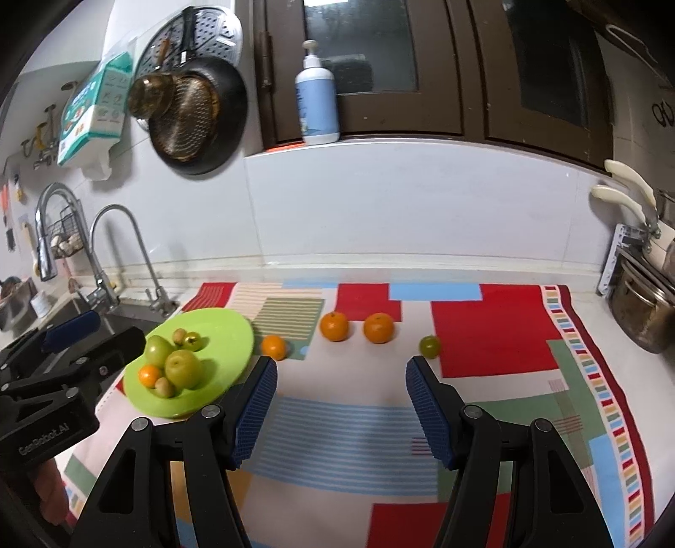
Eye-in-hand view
Measured from the camera, the green plate at (228,337) is 35 cm away.
The small green lime at (429,347) appears at a camera distance of 30 cm.
For the spot at (254,186) versus the spot at (274,261), the deeper object is the spot at (274,261).
From the viewpoint of this photo, the spot at (294,121) is 39 cm away.
The spot at (273,181) appears at a camera distance of 40 cm.
